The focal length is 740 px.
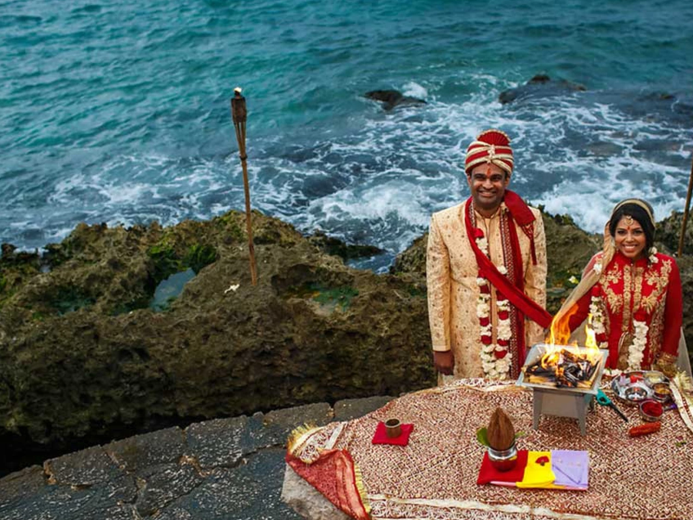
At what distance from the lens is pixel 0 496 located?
5376 millimetres

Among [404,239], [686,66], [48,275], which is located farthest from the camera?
[686,66]

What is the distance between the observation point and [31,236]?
13408 mm

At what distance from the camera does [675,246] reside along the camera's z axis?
901 centimetres

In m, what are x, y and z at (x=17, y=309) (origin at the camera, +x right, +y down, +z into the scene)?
(-3.10, 0.46, 7.16)

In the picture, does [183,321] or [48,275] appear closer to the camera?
[183,321]

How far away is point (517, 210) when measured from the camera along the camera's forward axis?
445cm

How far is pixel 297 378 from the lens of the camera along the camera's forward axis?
679cm

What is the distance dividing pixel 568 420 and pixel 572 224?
16.5 feet

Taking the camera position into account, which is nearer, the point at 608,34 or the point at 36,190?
the point at 36,190

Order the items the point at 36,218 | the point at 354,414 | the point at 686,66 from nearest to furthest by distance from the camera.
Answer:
the point at 354,414
the point at 36,218
the point at 686,66

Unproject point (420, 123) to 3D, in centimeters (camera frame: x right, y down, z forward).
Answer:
(164, -299, 1639)

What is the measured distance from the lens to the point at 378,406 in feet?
19.1

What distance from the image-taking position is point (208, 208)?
44.0ft

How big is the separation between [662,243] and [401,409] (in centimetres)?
647

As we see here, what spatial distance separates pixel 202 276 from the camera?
7.24 metres

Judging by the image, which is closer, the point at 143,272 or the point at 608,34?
the point at 143,272

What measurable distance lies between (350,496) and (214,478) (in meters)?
2.27

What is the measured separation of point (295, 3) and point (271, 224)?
65.1 feet

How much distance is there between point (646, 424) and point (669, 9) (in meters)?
23.1

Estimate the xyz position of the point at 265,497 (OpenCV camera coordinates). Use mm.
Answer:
(-557, 1644, 5151)

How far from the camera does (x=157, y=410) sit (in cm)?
679

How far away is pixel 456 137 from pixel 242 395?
394 inches
